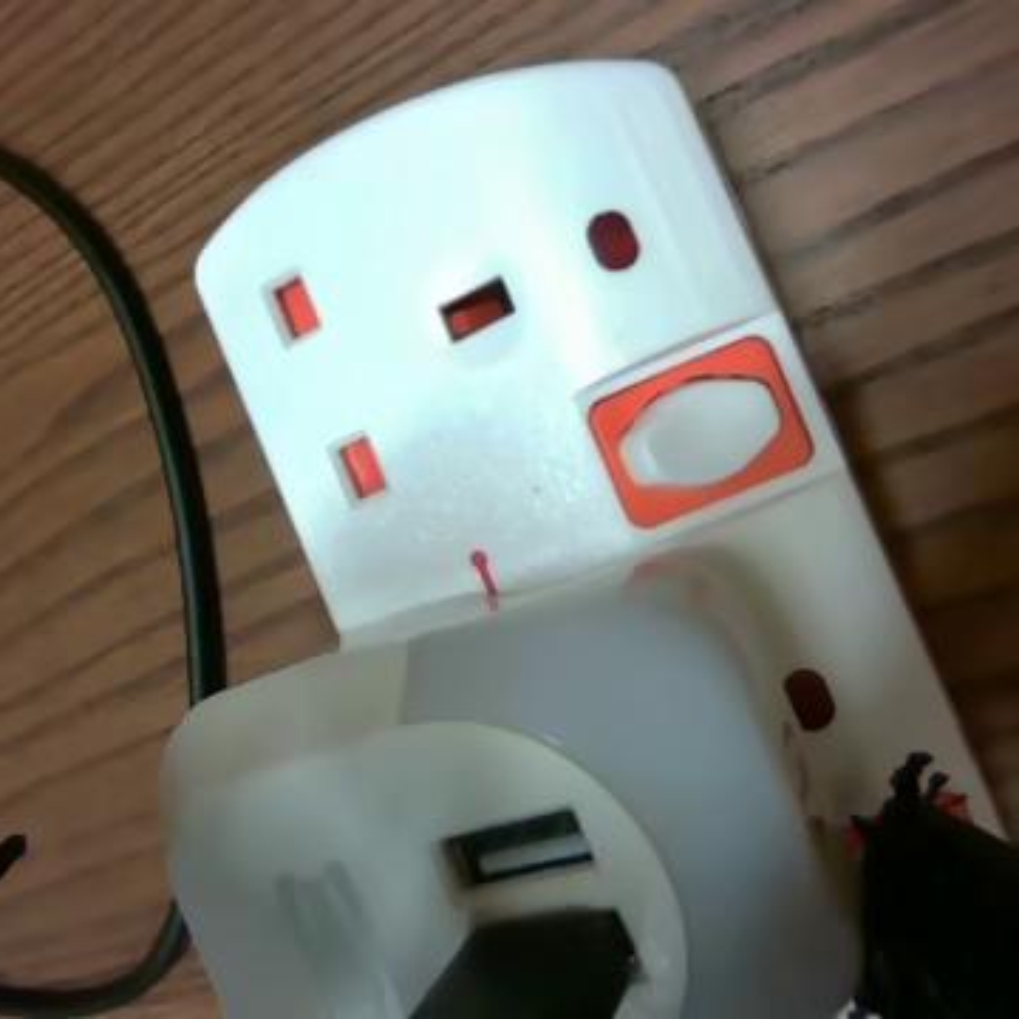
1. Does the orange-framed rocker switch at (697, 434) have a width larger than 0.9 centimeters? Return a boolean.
true
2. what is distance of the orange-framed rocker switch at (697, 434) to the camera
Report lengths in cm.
about 10.1 centimeters
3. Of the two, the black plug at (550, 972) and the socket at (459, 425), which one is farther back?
the socket
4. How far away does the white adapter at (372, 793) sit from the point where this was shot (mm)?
about 83 millimeters
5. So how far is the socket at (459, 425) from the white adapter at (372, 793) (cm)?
about 4.6 centimeters
